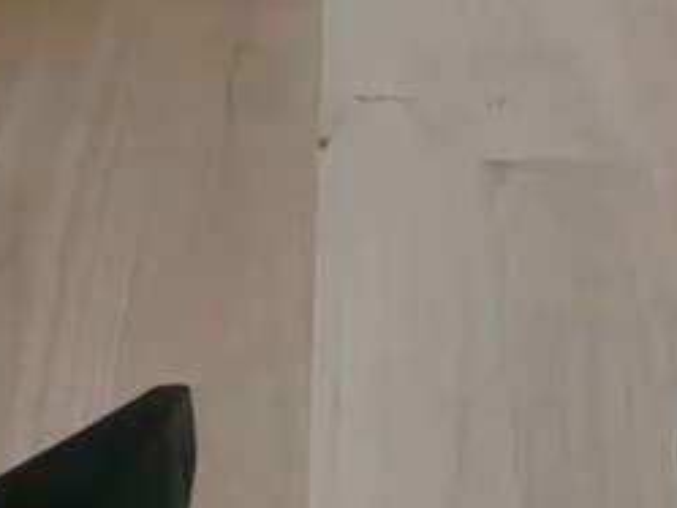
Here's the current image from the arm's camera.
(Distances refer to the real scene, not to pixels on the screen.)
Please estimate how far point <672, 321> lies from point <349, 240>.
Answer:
0.085 metres.
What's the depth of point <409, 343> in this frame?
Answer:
0.215 metres.
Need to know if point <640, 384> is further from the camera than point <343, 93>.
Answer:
No.
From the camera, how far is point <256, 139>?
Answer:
0.255 metres.
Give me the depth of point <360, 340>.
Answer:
0.215 metres.
